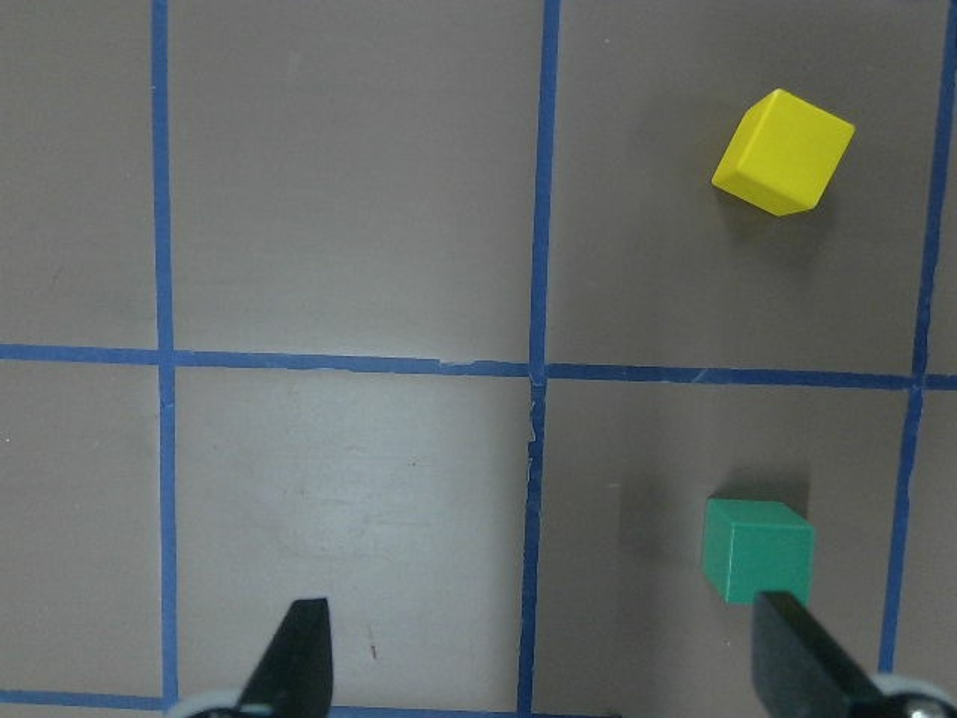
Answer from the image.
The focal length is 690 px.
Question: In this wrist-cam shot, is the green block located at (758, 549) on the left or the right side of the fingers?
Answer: Right

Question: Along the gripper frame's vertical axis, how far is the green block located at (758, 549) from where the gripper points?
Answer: Down: 0.079 m

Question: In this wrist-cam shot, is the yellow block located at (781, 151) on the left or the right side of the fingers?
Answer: Right

